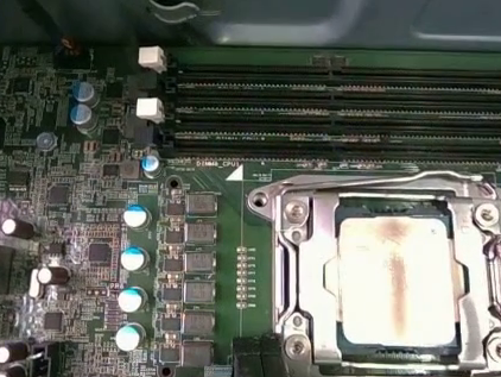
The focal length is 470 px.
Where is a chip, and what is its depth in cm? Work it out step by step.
Location: (197, 290)
Opposite edges: (183, 292), (214, 292)
Size in the image = 214 − 183 = 31 px
Actual size ≈ 1.1 cm
Depth = focal length × actual size / size in the image = 470 × 1.1 / 31 = 16.7 cm
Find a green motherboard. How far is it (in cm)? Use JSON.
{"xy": [75, 187], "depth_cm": 17.6}
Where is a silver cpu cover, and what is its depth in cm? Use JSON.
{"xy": [392, 282], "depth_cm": 16.1}
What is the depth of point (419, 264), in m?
0.16
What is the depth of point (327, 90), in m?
0.18
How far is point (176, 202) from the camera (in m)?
0.17
